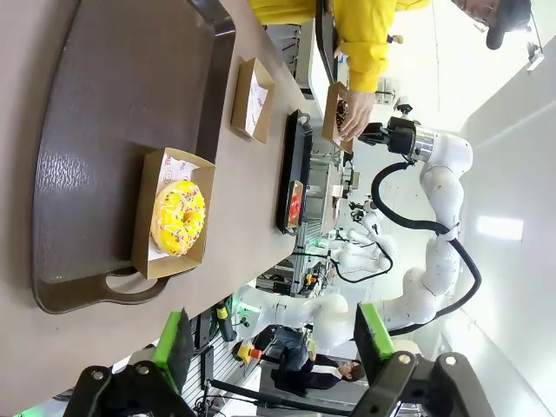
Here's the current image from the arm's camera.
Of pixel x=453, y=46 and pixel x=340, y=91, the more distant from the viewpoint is pixel x=453, y=46.
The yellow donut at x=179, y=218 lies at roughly 35.8 cm from the camera.
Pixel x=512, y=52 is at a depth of 252.7 cm.
